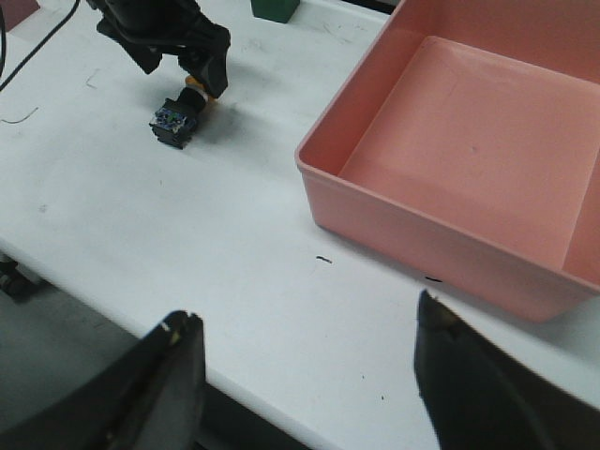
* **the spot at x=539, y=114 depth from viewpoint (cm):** 49.2
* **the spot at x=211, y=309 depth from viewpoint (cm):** 40.4
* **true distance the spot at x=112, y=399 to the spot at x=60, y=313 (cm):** 127.5
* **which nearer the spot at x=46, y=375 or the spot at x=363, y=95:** spot at x=363, y=95
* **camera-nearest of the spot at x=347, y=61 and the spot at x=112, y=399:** spot at x=112, y=399
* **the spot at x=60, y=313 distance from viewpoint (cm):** 119.1
